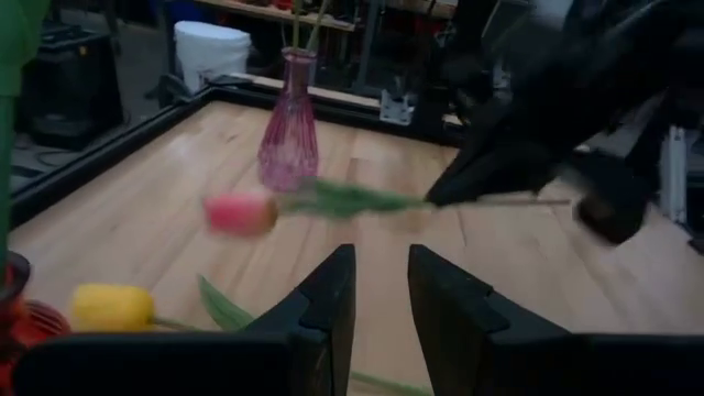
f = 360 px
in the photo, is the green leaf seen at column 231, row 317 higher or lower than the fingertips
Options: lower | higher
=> lower
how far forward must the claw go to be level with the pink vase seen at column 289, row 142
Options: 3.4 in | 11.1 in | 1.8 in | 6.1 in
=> 11.1 in
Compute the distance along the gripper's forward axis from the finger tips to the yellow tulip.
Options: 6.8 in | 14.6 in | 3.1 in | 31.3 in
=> 3.1 in
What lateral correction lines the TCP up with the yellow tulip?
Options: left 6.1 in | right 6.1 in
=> left 6.1 in
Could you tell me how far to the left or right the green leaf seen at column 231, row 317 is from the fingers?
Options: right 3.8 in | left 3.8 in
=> left 3.8 in
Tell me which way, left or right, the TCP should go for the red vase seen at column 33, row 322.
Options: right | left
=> left
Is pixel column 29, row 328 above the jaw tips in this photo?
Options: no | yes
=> no
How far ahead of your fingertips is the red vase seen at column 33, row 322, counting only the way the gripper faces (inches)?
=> 0.8 in
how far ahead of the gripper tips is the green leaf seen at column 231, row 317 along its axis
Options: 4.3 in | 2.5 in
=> 4.3 in
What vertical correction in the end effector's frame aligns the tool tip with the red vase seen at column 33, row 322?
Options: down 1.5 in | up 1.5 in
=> down 1.5 in
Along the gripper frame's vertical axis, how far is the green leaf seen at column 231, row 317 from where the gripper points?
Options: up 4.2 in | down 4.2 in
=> down 4.2 in
